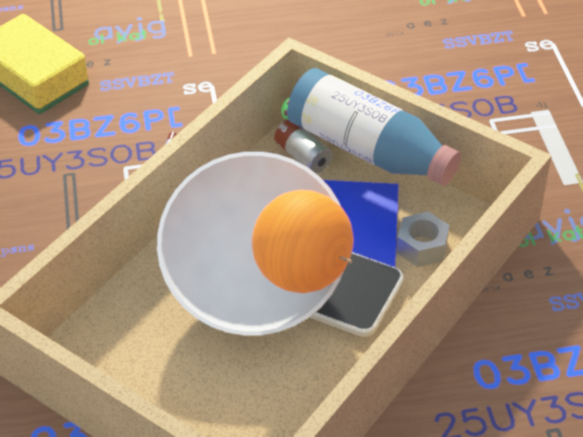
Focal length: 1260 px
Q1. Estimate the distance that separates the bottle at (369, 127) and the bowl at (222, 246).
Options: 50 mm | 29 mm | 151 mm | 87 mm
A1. 151 mm

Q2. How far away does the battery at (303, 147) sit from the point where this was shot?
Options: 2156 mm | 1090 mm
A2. 1090 mm

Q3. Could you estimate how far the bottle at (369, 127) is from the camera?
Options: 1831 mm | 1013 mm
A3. 1013 mm

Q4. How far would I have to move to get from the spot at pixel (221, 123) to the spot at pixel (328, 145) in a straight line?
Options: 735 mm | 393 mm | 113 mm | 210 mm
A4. 113 mm

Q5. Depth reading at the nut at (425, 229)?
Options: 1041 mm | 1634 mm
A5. 1041 mm

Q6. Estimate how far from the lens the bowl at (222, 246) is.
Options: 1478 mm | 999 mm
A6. 999 mm

